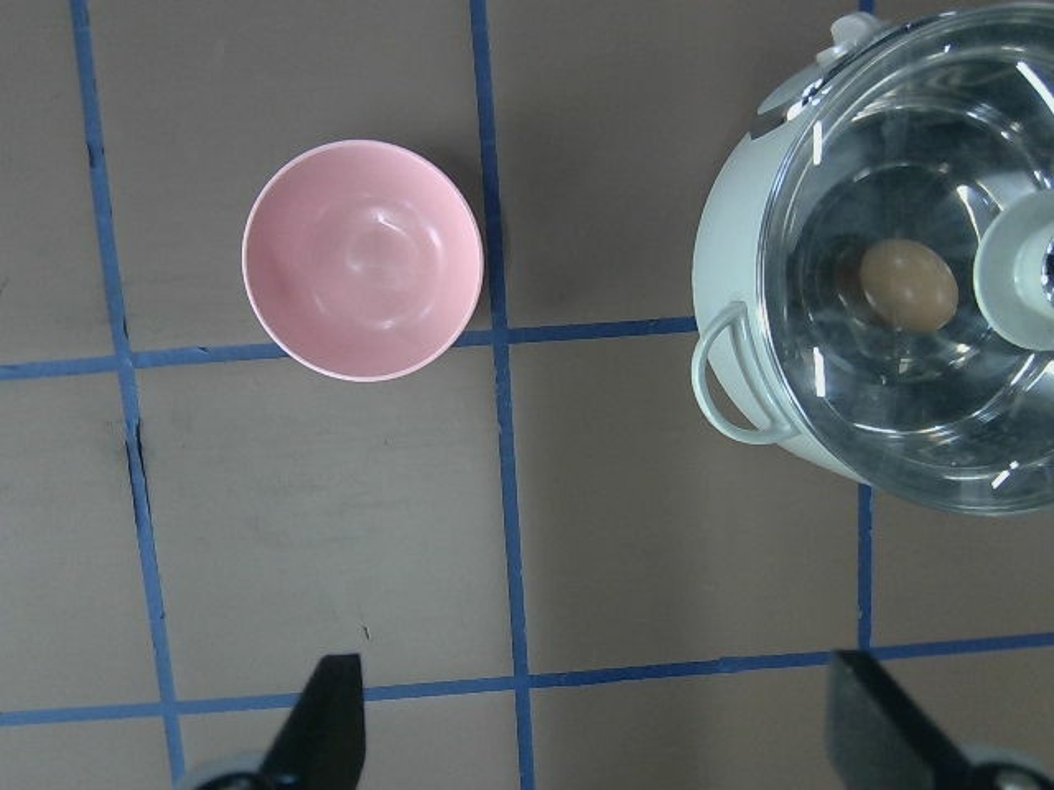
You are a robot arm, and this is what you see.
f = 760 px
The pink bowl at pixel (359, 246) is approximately 13.3 centimetres in width.
